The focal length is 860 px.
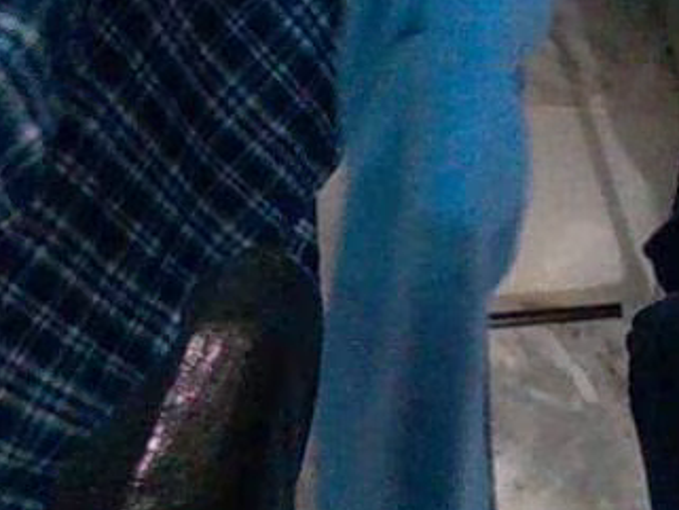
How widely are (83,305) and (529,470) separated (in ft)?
2.001

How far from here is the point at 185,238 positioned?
12.74 inches

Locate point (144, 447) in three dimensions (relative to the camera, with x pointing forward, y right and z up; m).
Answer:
(0.063, -0.014, -0.014)

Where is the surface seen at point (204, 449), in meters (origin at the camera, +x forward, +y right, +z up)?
(0.063, -0.010, -0.014)

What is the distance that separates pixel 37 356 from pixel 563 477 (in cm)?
63.2

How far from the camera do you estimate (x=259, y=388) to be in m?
0.070

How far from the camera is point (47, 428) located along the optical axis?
280mm

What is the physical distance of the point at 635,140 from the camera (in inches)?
39.40

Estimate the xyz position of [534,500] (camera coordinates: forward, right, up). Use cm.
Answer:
(78.7, 18.4, -23.2)

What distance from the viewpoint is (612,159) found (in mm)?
987

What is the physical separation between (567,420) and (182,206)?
23.75 inches

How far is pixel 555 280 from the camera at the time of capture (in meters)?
0.908

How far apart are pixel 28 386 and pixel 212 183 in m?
0.101

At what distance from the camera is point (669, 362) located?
0.089 meters

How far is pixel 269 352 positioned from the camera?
0.241ft

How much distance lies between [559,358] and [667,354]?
31.36 inches

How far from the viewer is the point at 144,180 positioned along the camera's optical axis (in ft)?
1.001
